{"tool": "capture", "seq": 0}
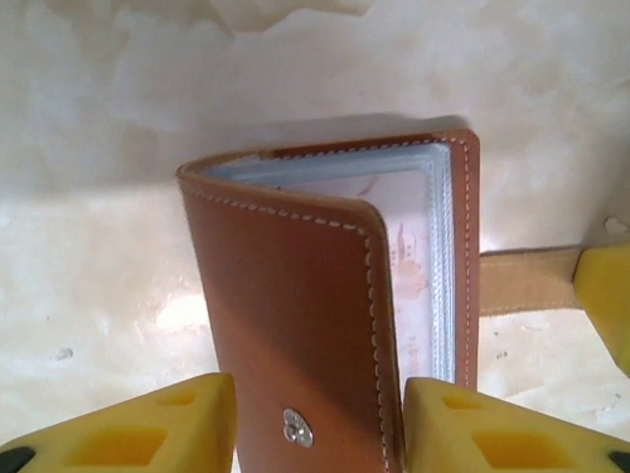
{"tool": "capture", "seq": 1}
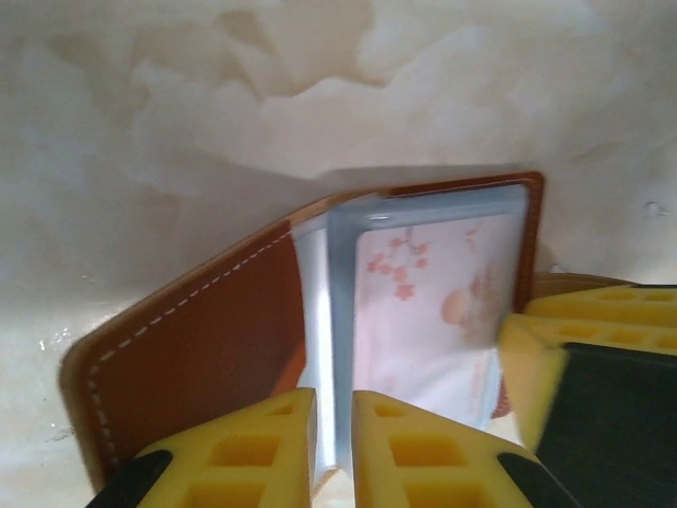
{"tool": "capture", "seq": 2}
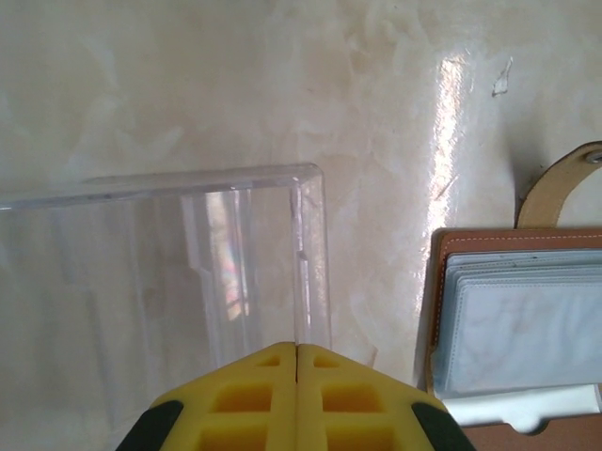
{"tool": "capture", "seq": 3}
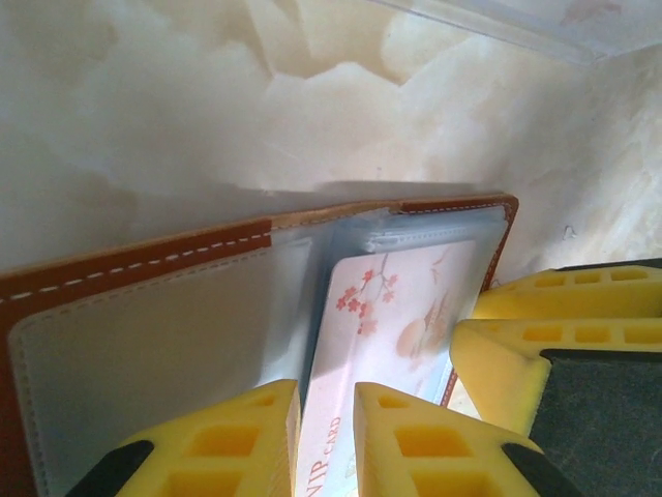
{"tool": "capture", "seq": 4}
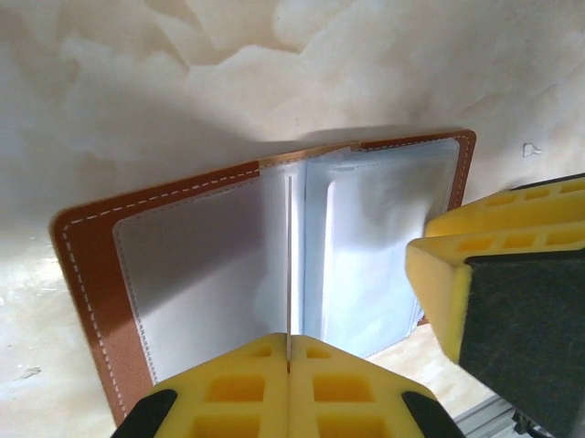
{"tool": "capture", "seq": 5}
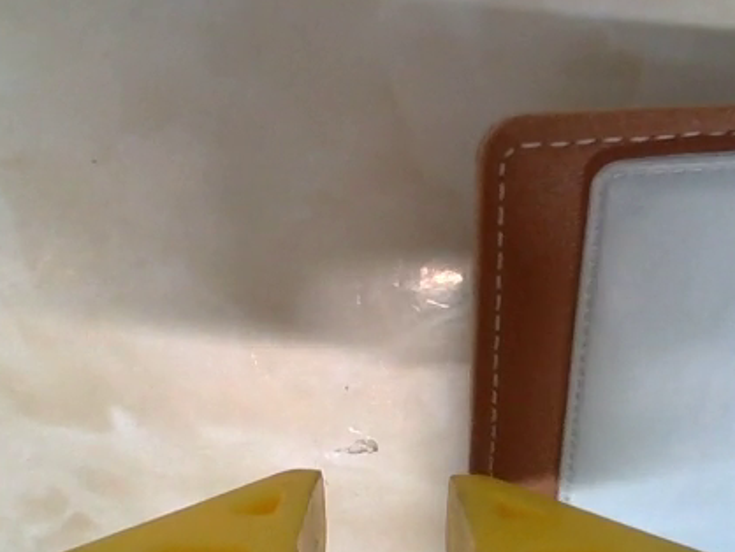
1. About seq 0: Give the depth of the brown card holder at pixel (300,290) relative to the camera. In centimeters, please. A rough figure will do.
Around 10 cm
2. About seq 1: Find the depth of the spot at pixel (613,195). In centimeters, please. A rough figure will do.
Around 16 cm
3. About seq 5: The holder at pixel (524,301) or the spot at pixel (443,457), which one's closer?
The holder at pixel (524,301)
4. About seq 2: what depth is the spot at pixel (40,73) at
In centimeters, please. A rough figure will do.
Around 14 cm
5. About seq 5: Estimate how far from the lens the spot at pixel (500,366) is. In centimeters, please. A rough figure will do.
Around 10 cm
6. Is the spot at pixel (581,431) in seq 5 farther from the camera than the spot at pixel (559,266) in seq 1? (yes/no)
No
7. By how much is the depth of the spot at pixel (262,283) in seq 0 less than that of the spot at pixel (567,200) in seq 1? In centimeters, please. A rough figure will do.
5 cm
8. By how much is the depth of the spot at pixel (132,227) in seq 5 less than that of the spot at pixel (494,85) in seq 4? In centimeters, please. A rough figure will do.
4 cm
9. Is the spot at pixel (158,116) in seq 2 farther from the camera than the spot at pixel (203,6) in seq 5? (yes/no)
Yes
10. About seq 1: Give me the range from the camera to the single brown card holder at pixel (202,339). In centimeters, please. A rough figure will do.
Around 9 cm
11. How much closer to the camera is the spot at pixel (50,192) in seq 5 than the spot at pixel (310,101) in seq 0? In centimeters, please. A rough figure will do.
3 cm
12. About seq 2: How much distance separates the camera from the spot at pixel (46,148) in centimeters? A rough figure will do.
Around 14 cm
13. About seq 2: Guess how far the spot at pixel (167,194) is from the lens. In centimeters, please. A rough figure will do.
Around 15 cm
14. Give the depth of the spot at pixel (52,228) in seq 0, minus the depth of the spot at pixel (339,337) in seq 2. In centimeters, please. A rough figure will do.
-4 cm
